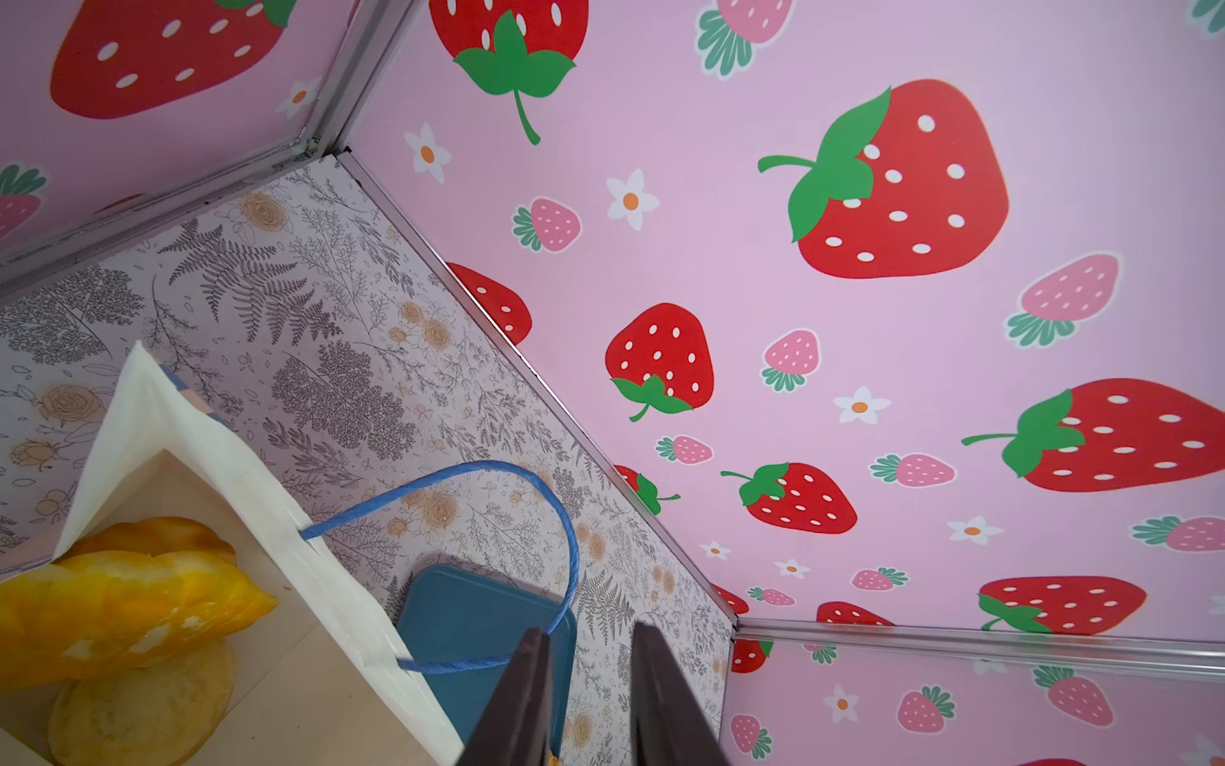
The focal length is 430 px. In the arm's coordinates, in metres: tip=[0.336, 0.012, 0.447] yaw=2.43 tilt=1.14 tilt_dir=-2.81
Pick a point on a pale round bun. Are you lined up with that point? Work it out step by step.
Pale round bun: pixel (142, 716)
Spot straight below the gripper: (245, 621)
Gap right in the picture ≈ -0.037 m
Gap up in the picture ≈ -0.052 m
Picture right, in the arm's axes = (cos(yaw), sin(yaw)) = (cos(2.43), sin(2.43)) = (-0.757, 0.653)
Picture up, in the arm's axes = (-sin(yaw), cos(yaw)) = (-0.653, -0.757)
Move = gap right × picture right + gap up × picture up = -0.037 × (-0.757, 0.653) + (-0.052) × (-0.653, -0.757) = (0.062, 0.015) m
New position = tip + move = (0.336, 0.012) + (0.062, 0.015) = (0.398, 0.027) m
Length of the move = √(0.062² + 0.015²) = 0.064 m
Lined up (within 0.02 m)? 0.064 ≥ 0.02, so no
